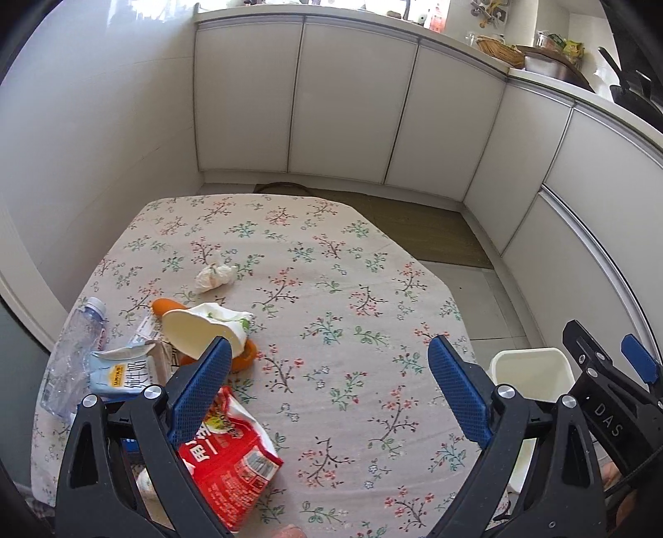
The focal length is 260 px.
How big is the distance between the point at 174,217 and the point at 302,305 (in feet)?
1.017

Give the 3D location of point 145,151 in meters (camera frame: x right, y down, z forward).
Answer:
(-0.548, -0.350, 0.542)

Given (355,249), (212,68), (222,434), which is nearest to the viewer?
(222,434)

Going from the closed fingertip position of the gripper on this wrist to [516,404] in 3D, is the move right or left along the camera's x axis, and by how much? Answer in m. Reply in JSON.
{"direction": "right", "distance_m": 0.058}

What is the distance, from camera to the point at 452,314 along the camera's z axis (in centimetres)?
35.0

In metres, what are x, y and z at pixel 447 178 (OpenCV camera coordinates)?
(0.507, -0.404, 0.985)

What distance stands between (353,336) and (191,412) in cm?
25.2

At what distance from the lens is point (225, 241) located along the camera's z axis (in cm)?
37.7

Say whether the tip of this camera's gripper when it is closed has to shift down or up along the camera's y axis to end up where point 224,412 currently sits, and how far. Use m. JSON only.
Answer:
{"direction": "down", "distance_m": 0.086}

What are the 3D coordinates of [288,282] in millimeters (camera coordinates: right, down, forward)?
(-60, 17, 352)

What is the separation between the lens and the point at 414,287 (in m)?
0.382

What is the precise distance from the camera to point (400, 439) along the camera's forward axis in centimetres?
22.0

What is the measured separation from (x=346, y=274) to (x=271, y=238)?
13.3 centimetres

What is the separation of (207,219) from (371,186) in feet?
2.615

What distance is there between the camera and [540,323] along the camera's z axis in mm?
572

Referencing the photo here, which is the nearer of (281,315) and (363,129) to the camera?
(281,315)

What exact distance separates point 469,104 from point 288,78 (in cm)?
69.2

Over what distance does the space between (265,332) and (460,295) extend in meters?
0.679

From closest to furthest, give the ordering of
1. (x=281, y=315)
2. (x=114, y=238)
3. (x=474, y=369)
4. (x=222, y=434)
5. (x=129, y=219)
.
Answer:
(x=474, y=369)
(x=222, y=434)
(x=281, y=315)
(x=114, y=238)
(x=129, y=219)

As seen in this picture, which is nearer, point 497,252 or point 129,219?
point 129,219

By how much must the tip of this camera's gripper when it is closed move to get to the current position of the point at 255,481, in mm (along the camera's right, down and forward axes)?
(-55, 119, 2)

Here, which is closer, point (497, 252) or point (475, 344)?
point (475, 344)

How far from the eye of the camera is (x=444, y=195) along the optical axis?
1052 millimetres

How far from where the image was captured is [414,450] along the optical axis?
0.211 meters

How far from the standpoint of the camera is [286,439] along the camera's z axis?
0.209 metres

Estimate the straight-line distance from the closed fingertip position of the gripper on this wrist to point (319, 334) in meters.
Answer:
0.176

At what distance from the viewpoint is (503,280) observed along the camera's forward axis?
0.810 meters
